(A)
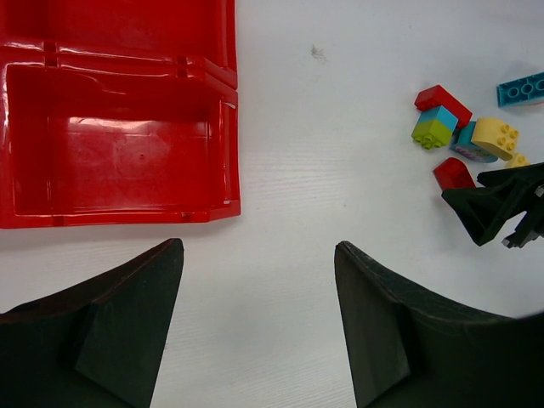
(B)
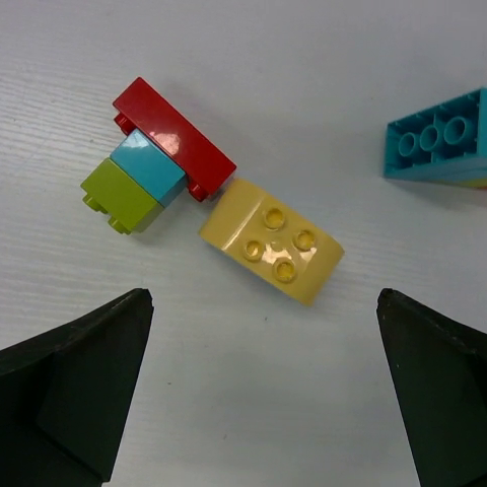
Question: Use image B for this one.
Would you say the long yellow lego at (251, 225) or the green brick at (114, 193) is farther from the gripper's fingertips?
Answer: green brick

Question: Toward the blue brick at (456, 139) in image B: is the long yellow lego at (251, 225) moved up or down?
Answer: up

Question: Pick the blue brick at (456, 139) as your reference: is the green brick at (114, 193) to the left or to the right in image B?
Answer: left

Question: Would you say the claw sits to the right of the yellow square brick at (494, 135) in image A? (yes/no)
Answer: no

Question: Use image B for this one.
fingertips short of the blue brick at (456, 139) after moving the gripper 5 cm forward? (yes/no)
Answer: yes

